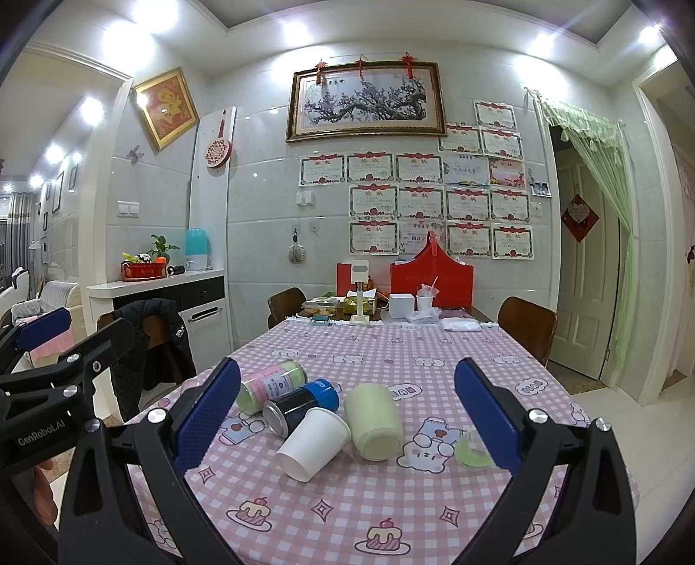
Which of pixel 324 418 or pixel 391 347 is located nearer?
pixel 324 418

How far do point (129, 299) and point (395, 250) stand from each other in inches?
55.18

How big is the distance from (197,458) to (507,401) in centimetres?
10.6

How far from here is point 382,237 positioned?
148.6 cm

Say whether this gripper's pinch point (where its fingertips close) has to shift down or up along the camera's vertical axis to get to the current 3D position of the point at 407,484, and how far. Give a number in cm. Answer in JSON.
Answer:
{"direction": "down", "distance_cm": 21.5}

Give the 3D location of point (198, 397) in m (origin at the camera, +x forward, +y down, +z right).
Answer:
(0.078, 0.039, -0.052)

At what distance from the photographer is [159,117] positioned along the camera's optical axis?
1.196 meters

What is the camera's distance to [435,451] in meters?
0.320

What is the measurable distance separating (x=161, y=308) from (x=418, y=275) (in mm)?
1206

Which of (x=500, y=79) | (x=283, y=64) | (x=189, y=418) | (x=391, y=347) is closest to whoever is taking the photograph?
(x=189, y=418)

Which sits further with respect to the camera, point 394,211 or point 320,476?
point 394,211

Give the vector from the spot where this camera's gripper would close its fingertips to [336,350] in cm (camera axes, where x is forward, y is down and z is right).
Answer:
(61.5, 15.0, -2.8)

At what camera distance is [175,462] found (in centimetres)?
5.4

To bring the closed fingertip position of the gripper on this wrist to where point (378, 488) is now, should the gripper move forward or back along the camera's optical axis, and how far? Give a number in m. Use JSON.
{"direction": "forward", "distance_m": 0.130}

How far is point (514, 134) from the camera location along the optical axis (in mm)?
1236

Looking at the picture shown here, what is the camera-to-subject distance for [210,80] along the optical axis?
1578mm

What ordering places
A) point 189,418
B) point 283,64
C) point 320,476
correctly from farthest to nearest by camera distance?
point 283,64, point 320,476, point 189,418

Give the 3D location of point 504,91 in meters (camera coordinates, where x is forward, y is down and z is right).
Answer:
(1.194, -1.281, 1.044)

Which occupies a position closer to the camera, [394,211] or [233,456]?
[233,456]

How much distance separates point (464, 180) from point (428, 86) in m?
0.667

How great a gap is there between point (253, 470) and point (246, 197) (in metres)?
1.660

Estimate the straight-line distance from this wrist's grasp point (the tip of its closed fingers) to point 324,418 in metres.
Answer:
0.239

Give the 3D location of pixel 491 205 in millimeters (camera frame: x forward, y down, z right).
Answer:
(1338, -454, 835)

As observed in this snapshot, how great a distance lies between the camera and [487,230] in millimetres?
1362

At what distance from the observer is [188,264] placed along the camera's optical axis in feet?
5.080

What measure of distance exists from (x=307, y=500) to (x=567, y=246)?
2.632 metres

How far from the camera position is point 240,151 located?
1.590 metres
